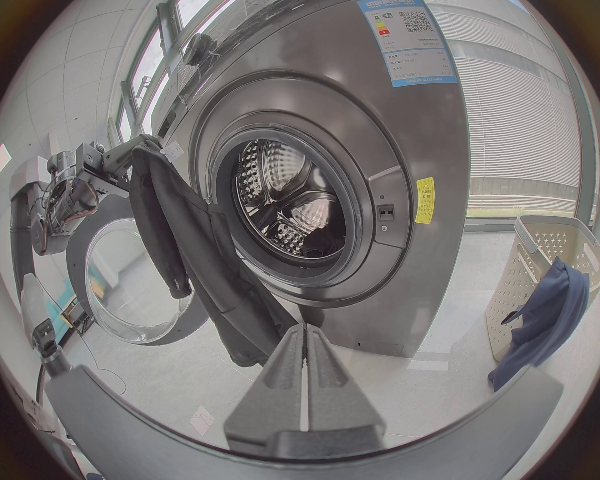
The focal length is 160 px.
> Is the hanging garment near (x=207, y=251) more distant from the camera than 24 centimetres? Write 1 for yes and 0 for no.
0
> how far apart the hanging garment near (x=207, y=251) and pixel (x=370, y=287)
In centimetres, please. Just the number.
25.9
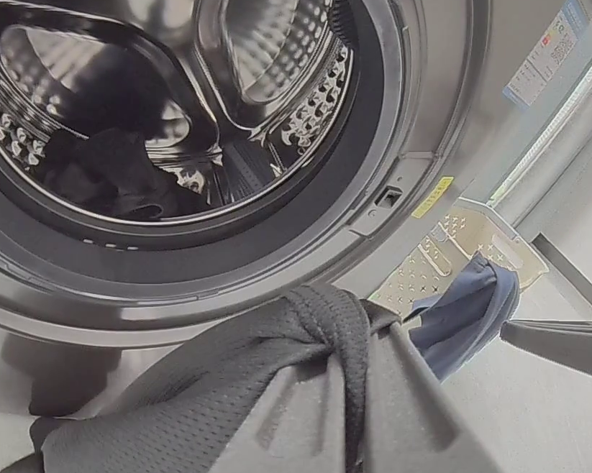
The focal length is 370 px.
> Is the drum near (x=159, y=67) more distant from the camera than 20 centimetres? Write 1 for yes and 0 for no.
1
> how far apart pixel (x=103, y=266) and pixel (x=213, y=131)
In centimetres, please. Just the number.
32.9
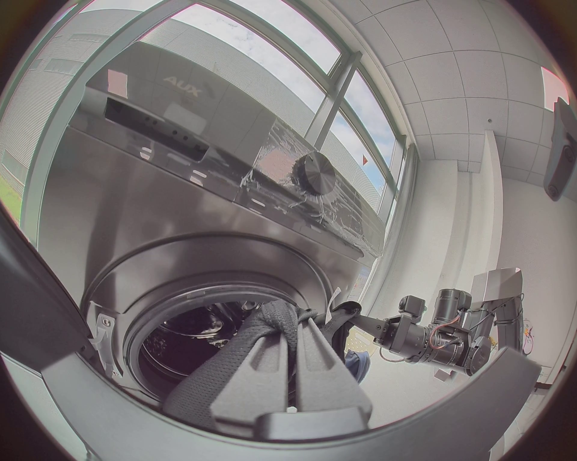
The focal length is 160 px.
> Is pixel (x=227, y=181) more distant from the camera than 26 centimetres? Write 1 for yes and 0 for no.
0
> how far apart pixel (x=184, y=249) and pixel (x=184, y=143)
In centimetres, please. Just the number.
10.6
